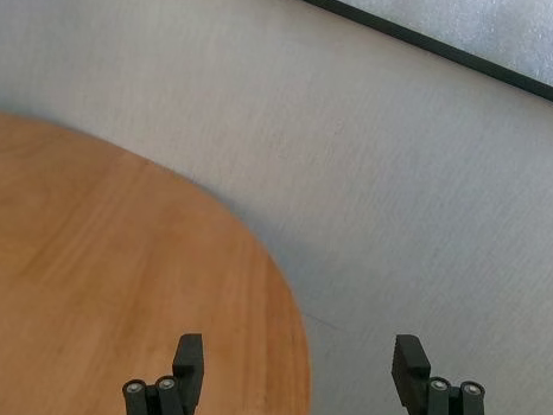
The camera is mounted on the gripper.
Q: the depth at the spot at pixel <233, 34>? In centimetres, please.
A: about 51.6 centimetres
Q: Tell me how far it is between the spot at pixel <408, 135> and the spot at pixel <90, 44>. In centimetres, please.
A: about 38.6 centimetres
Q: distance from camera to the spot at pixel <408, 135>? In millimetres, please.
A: about 509 millimetres
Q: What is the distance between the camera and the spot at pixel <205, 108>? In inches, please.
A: about 21.8 inches
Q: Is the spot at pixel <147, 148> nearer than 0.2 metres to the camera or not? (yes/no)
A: no
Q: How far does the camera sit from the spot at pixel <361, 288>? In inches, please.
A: about 23.2 inches
